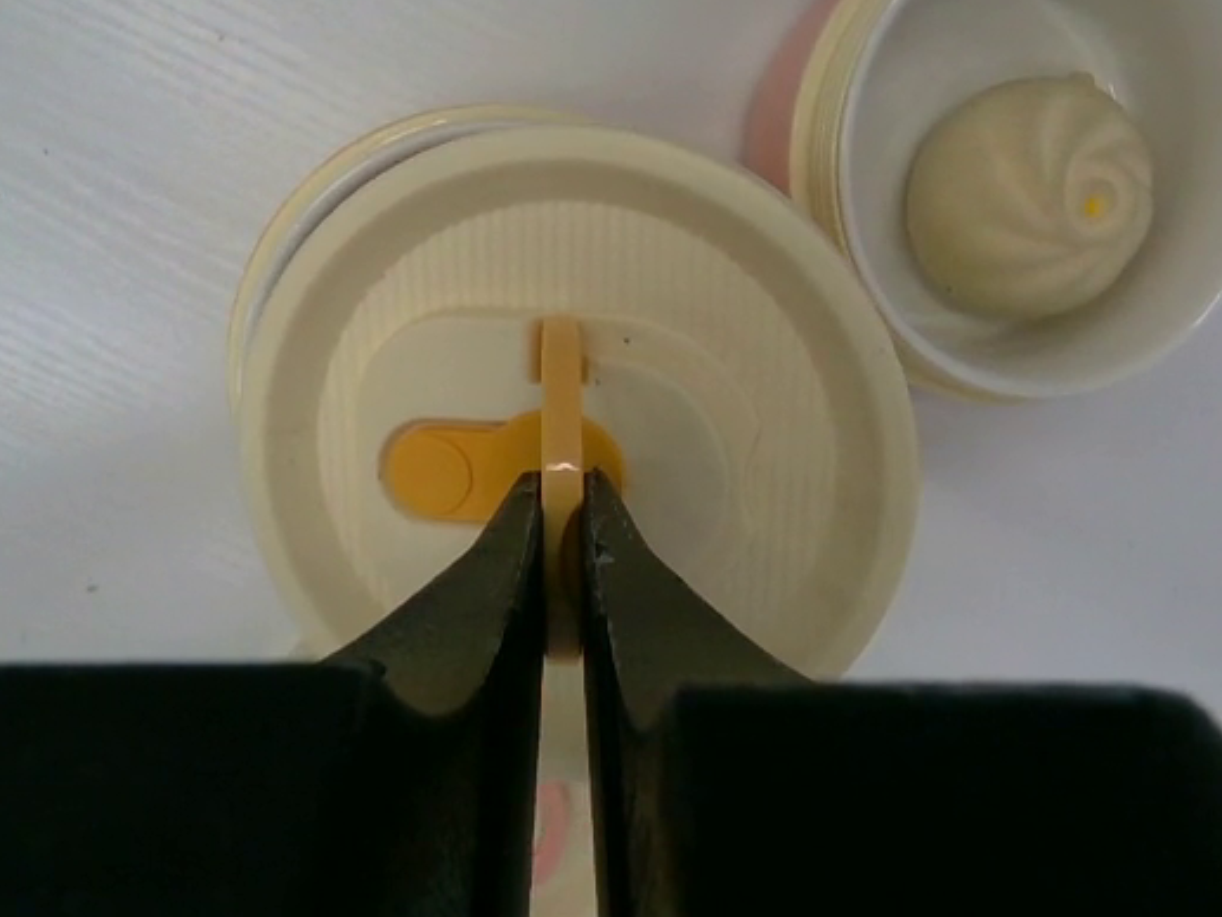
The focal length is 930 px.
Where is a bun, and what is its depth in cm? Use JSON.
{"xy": [1031, 197], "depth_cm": 20.7}
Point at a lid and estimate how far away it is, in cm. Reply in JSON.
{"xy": [750, 346], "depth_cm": 15.0}
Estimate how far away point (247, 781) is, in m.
0.032
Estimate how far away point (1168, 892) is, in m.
0.030
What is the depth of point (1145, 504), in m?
0.286
